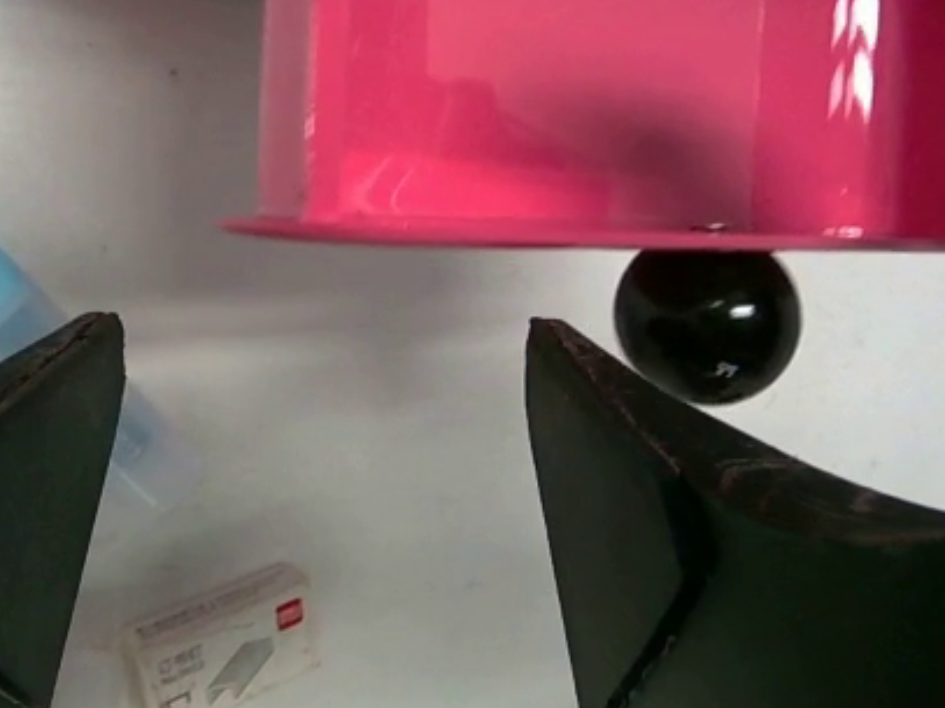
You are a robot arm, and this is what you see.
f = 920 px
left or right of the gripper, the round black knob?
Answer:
Right
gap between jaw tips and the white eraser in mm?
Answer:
156 mm
